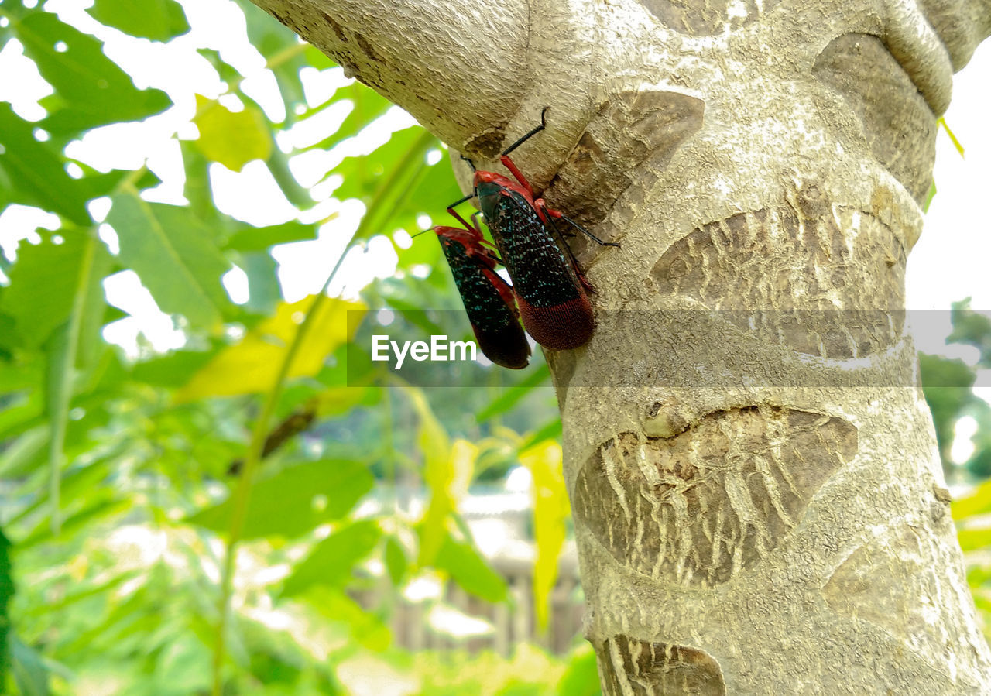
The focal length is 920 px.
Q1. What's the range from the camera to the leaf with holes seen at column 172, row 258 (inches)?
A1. about 9.1 inches

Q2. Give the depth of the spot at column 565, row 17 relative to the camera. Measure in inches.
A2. about 5.9 inches

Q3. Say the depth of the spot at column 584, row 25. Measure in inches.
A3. about 5.9 inches

